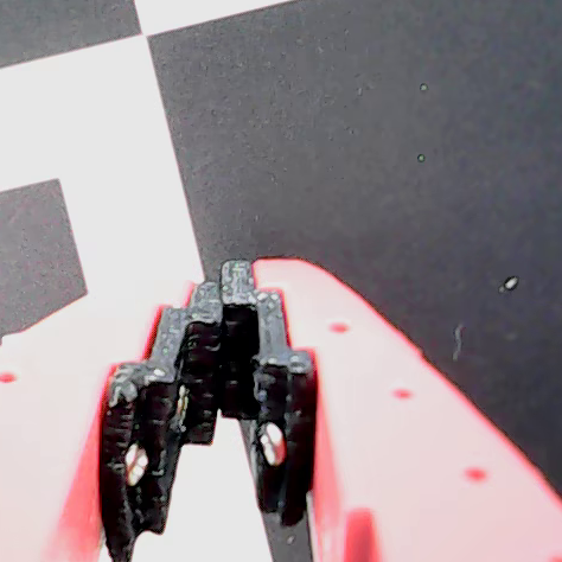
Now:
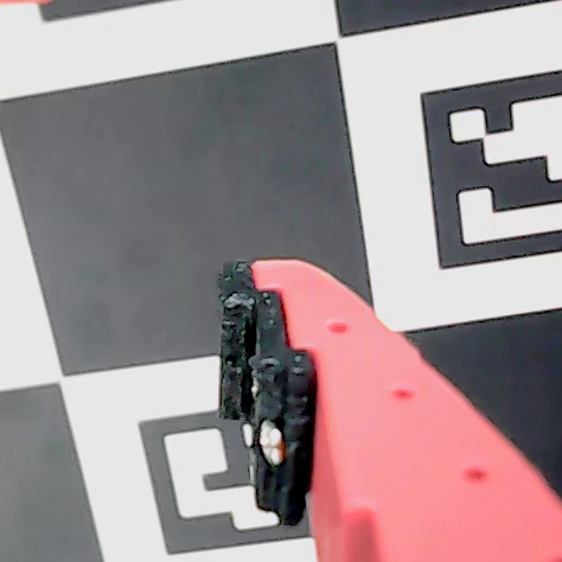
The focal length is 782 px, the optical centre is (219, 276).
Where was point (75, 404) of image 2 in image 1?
out of view
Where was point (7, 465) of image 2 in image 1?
out of view
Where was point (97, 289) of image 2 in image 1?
out of view
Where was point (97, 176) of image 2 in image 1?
out of view
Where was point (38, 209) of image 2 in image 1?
out of view
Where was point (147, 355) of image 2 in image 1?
out of view
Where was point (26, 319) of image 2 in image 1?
out of view
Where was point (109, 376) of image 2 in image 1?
out of view
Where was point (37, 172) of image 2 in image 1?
out of view
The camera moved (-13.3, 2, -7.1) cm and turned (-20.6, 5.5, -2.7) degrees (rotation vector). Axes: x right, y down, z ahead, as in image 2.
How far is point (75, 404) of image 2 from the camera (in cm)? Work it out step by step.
Same point in image 1: out of view, so can't triangulate
Depth: about 28.3 cm
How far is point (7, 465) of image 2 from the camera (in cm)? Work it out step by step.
Same point in image 1: out of view, so can't triangulate
Depth: about 29.3 cm
